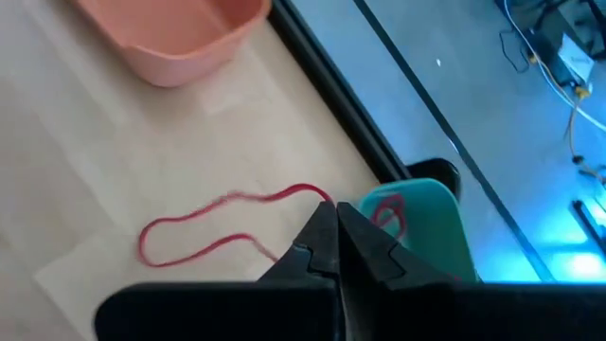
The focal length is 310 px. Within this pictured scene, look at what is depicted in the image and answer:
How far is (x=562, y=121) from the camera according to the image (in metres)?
2.157

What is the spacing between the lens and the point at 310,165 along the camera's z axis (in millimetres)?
281

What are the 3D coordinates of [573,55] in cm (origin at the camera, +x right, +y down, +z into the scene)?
(195.0, -82.3, 219.8)

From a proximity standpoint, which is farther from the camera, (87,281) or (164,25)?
(164,25)

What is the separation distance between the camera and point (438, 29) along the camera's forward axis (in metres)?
1.811

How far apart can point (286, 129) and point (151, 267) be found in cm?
15.3

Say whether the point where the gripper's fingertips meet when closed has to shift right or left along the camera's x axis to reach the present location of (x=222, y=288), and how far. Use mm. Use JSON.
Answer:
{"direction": "left", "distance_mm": 20}

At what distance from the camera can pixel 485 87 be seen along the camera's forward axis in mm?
1868

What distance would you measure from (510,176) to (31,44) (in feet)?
6.796

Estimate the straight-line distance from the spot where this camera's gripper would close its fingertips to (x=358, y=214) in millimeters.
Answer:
17

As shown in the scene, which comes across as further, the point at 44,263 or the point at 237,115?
the point at 237,115

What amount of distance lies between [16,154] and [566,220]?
2480 millimetres

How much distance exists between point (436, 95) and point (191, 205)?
1.701 m

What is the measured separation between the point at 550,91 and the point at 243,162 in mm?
2725

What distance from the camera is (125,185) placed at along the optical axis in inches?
8.44

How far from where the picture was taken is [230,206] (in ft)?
0.792

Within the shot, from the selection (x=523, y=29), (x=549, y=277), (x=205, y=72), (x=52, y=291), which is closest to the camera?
(x=52, y=291)

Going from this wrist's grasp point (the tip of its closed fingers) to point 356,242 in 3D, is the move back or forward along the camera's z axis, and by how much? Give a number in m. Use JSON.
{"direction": "back", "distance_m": 0.034}

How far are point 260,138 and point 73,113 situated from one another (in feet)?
0.443

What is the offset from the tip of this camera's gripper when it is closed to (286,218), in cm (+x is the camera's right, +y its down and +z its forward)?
(-2.4, 2.2, 15.0)

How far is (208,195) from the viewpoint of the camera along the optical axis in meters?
0.236

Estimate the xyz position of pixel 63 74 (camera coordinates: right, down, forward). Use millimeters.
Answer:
(-167, -67, 214)

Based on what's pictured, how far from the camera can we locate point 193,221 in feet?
0.746

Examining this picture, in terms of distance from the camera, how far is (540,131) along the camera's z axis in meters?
1.998

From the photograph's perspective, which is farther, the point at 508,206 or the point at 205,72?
the point at 508,206

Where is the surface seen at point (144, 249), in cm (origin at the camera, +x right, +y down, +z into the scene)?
(-10.8, 5.4, 21.0)

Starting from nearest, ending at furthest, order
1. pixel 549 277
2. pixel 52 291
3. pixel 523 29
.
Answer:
pixel 52 291 → pixel 549 277 → pixel 523 29
